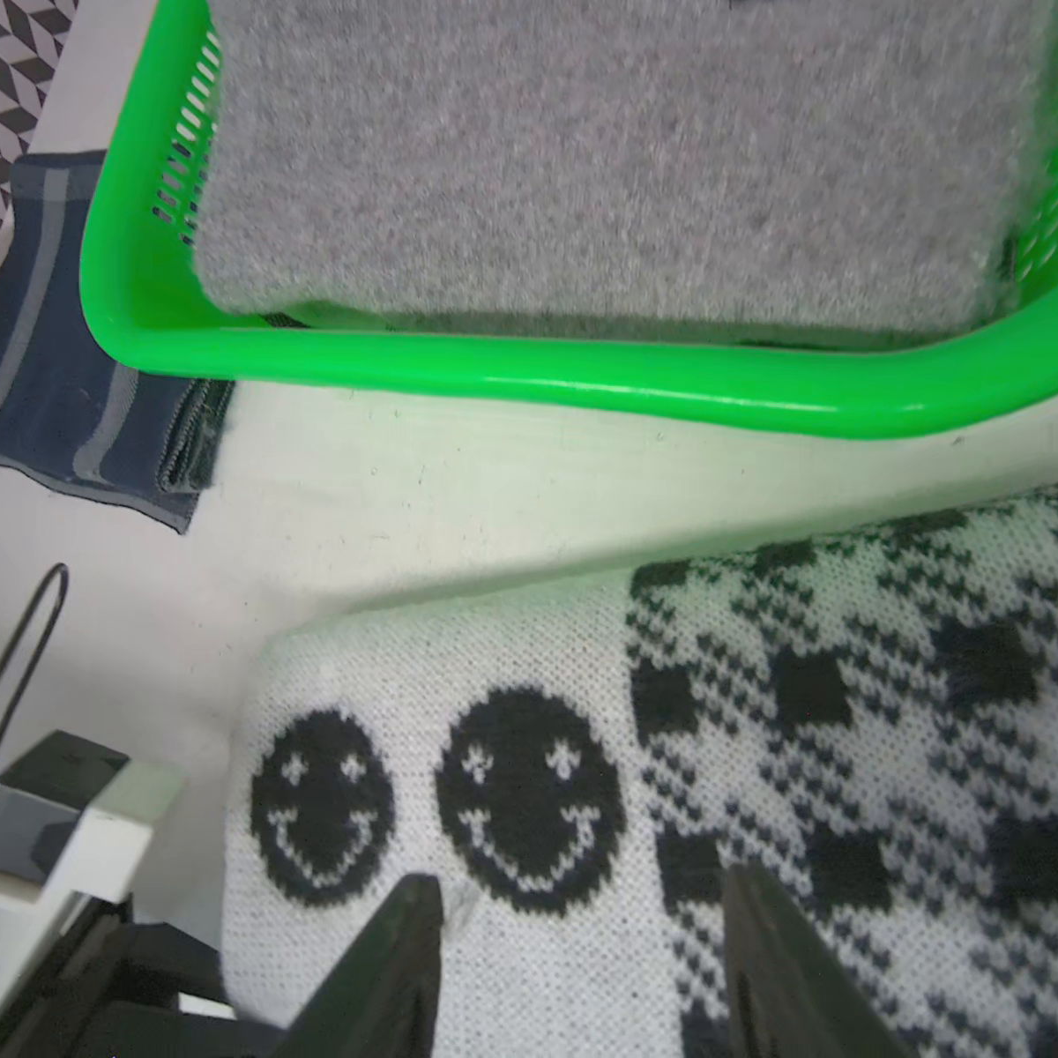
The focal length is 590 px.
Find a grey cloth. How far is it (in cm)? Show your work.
Position in the image: (504, 160)
Opposite edges: (210, 167), (1041, 167)
Size in pixels = 1041 - 210 = 831 px
Real size ~ 27.5 cm
Distance from the camera = focal length * real size / size in pixels = 590 * 27.5 / 831 = 19.5 cm
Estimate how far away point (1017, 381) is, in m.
0.11
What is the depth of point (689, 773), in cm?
17.3
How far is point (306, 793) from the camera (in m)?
0.22
